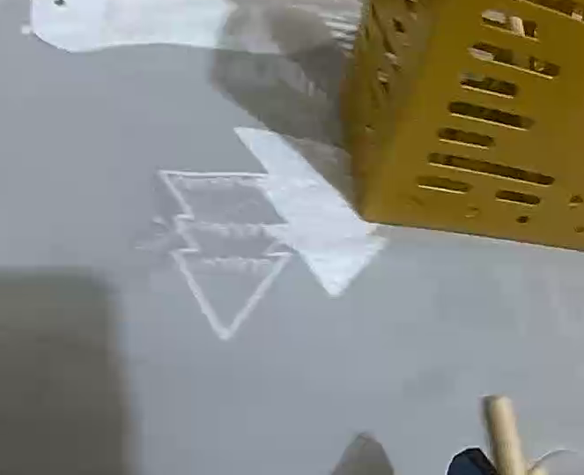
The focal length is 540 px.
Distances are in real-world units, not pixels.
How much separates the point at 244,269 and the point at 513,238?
0.11 metres

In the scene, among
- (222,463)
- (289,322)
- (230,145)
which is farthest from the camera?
(230,145)

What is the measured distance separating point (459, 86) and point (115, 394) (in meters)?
0.13

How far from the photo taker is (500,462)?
13.7 centimetres

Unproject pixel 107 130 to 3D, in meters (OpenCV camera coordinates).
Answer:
(-0.068, -0.041, 0.193)

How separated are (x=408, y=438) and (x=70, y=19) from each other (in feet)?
0.77

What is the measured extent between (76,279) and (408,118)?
109 mm

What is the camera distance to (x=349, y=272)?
17.0 centimetres

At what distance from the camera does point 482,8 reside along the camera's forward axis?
5.02 inches

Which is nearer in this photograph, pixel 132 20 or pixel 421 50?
pixel 421 50

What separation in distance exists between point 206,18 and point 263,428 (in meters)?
0.20

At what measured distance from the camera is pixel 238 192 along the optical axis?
18.4 cm

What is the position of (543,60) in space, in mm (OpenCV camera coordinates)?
(73, -52, 139)

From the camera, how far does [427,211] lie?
0.19 metres

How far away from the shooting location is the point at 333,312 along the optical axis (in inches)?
6.31

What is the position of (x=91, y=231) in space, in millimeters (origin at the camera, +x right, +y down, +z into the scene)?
(-63, -3, 164)

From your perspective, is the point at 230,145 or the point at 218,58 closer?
the point at 230,145

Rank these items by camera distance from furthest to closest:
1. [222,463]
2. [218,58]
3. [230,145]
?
[218,58], [230,145], [222,463]

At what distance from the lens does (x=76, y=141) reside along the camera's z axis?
188 millimetres

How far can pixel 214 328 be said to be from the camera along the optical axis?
150 mm

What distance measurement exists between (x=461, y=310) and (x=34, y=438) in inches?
5.22

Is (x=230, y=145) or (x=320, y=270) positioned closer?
(x=320, y=270)

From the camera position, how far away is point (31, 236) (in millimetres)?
158
